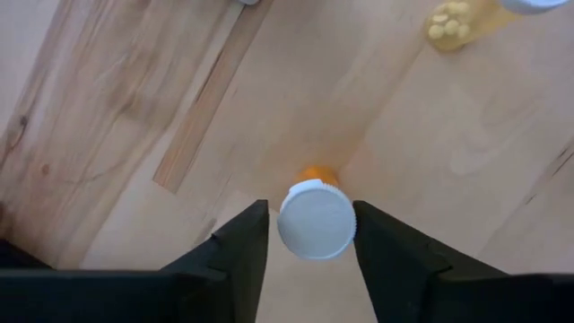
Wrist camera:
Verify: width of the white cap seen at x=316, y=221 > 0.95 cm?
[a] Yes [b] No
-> a
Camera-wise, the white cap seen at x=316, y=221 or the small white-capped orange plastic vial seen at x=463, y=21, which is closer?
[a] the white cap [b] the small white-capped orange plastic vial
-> a
